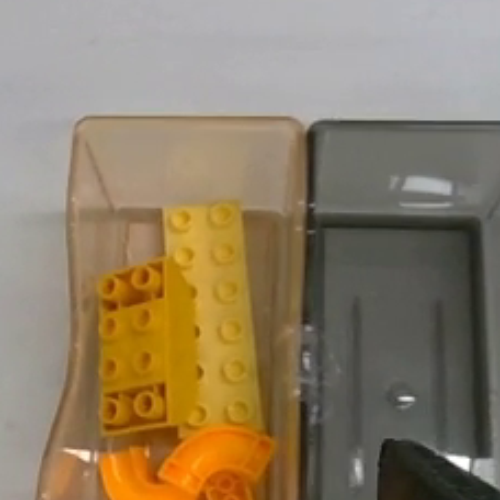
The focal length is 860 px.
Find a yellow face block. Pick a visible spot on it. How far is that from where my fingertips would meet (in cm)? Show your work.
Where the fingertips would meet: at (137, 459), depth: about 14.9 cm
Yellow face block: at (205, 244), depth: about 33.9 cm
Forward = object depth - fingertip depth = 33.9 - 14.9 = 19.0 cm
Right of the fingertips: about 1.9 cm
Down from the fingertips: about -6.4 cm
Total distance = sqrt(forward^2 + right^2 + down^2) = sqrt(19.0^2 + 1.9^2 + (-6.4)^2) = 20.1 cm
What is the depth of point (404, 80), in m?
0.37
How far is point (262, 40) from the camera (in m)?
0.38
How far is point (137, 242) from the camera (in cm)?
35.6
